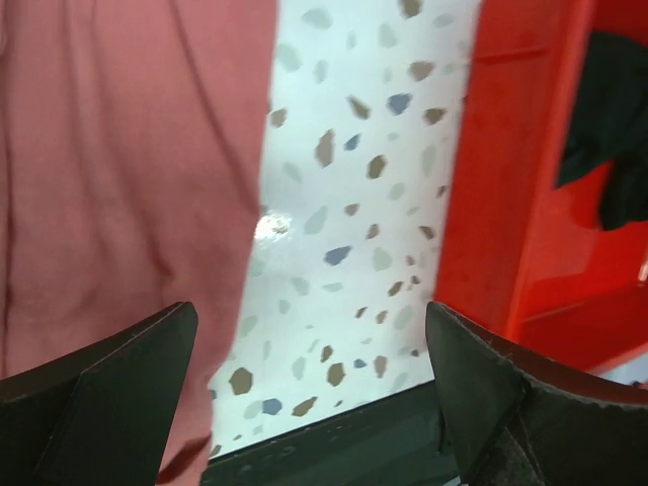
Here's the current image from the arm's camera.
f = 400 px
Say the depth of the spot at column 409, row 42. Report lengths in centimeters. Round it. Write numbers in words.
Twenty-four centimetres.
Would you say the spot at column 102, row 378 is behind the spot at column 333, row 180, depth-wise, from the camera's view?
No.
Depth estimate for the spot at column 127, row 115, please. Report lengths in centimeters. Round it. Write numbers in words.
Seventeen centimetres.
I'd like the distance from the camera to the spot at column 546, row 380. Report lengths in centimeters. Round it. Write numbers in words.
Eight centimetres.
